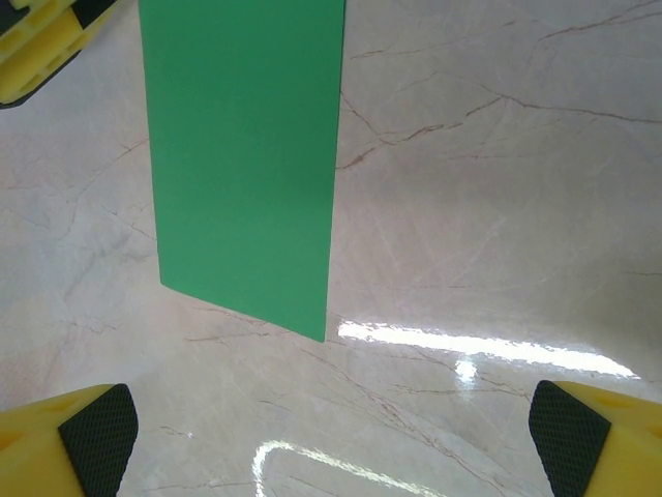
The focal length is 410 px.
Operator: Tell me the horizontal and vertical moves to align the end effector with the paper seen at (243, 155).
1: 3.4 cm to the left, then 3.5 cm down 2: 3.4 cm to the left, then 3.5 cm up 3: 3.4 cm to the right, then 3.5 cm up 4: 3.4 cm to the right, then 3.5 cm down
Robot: 2
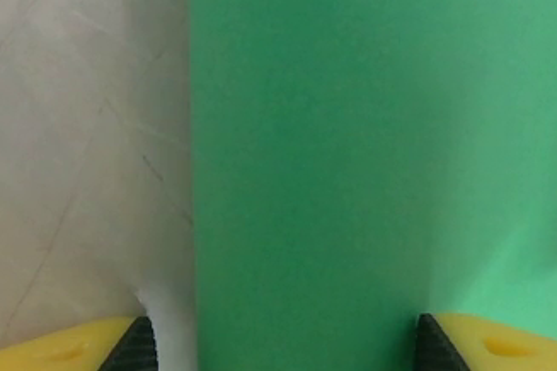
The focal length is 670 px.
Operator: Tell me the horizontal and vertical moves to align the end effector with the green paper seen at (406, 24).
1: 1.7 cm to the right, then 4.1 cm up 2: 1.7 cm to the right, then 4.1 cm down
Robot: 1
